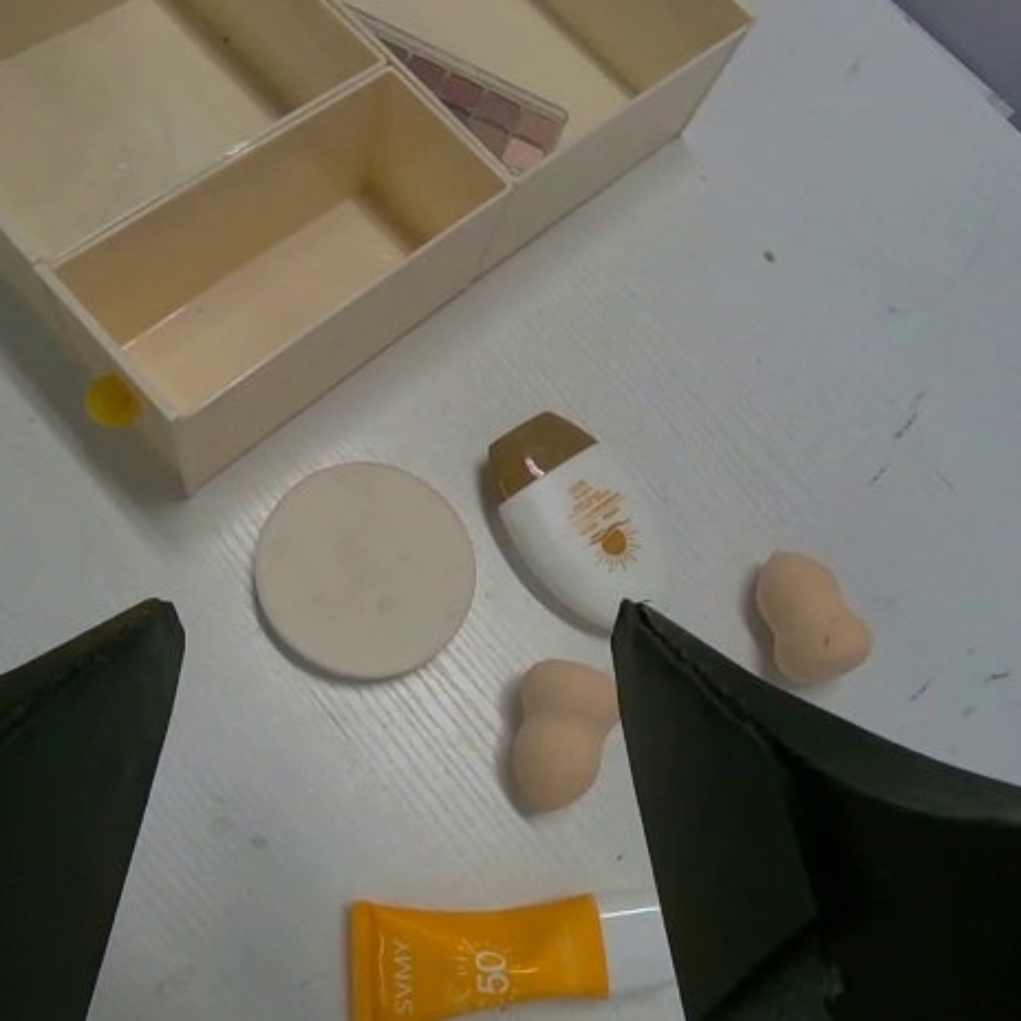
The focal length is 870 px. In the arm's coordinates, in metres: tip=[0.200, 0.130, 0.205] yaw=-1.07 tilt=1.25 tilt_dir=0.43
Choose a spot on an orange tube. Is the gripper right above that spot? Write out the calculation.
Orange tube: pixel (428, 966)
Where the gripper would land: (317, 746)
Error right in the image ≈ 0.040 m
Error up in the image ≈ -0.074 m
Image right, in the arm's axes = (cos(yaw), sin(yaw)) = (cos(-1.07), sin(-1.07)) = (0.480, -0.877)
Image up, in the arm's axes = (-sin(yaw), cos(yaw)) = (0.877, 0.480)
Move = error right × image right + error up × image up = 0.040 × (0.480, -0.877) + (-0.074) × (0.877, 0.480) = (-0.046, -0.071) m
New position = tip + move = (0.200, 0.130) + (-0.046, -0.071) = (0.154, 0.059) m
Distance to move = √((-0.046)² + (-0.071)²) = 0.085 m
Lined up (within 0.02 m)? 0.085 ≥ 0.02, so no
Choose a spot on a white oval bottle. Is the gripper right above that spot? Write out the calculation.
White oval bottle: pixel (576, 519)
Where the gripper would land: (317, 746)
Error right in the image ≈ 0.099 m
Error up in the image ≈ 0.091 m
Image right, in the arm's axes = (cos(yaw), sin(yaw)) = (cos(-1.07), sin(-1.07)) = (0.480, -0.877)
Image up, in the arm's axes = (-sin(yaw), cos(yaw)) = (0.877, 0.480)
Move = error right × image right + error up × image up = 0.099 × (0.480, -0.877) + 0.091 × (0.877, 0.480) = (0.127, -0.043) m
New position = tip + move = (0.200, 0.130) + (0.127, -0.043) = (0.327, 0.087) m
Distance to move = √(0.127² + (-0.043)²) = 0.134 m
Lined up (within 0.02 m)? 0.134 ≥ 0.02, so no
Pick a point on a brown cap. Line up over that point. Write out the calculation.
Brown cap: pixel (543, 442)
Where the gripper would land: (317, 746)
Error right in the image ≈ 0.087 m
Error up in the image ≈ 0.125 m
Image right, in the arm's axes = (cos(yaw), sin(yaw)) = (cos(-1.07), sin(-1.07)) = (0.480, -0.877)
Image up, in the arm's axes = (-sin(yaw), cos(yaw)) = (0.877, 0.480)
Move = error right × image right + error up × image up = 0.087 × (0.480, -0.877) + 0.125 × (0.877, 0.480) = (0.151, -0.016) m
New position = tip + move = (0.200, 0.130) + (0.151, -0.016) = (0.351, 0.114) m
Distance to move = √(0.151² + (-0.016)²) = 0.152 m
Lined up before moving (within 0.02 m)? 0.152 ≥ 0.02, so no
